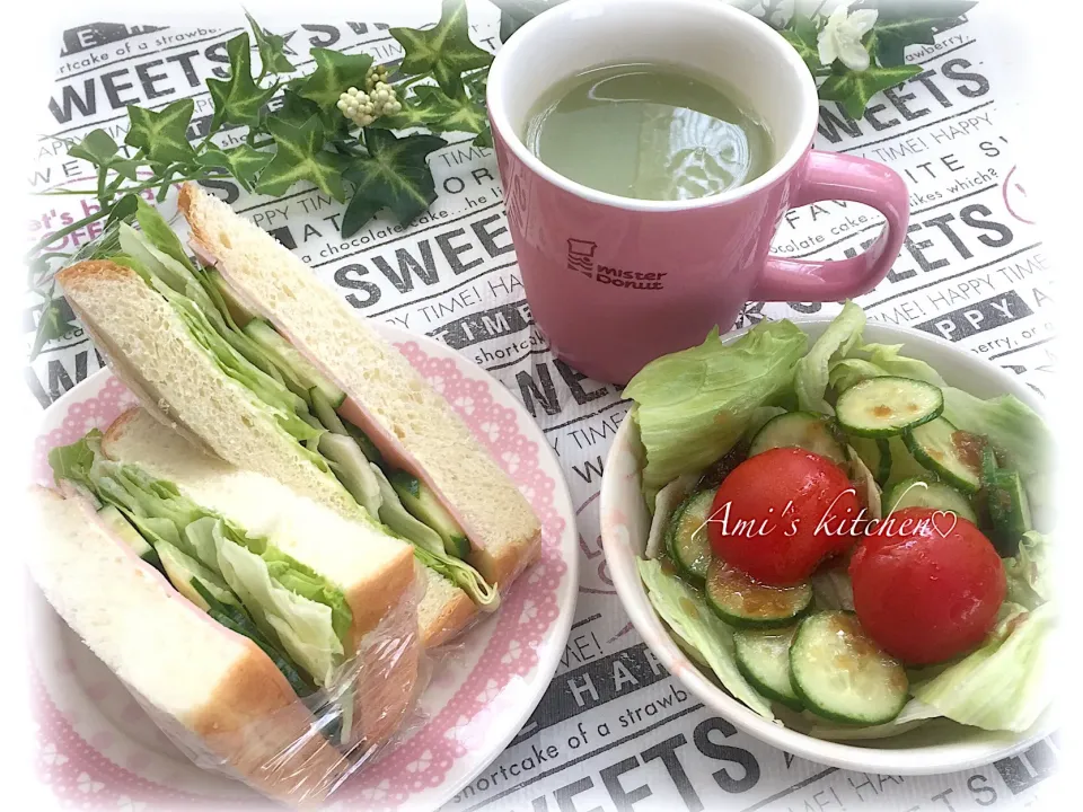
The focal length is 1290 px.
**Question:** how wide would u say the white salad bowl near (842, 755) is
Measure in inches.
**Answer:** 4.3 inches

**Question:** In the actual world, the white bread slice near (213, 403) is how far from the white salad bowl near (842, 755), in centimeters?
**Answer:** 18.0 centimeters

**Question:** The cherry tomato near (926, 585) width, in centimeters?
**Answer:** 3.5 centimeters

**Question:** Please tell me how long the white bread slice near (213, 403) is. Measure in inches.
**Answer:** 5.6 inches

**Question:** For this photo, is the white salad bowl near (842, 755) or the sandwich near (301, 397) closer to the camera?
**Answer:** the white salad bowl

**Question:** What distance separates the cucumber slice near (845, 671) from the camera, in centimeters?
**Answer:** 29.1 centimeters

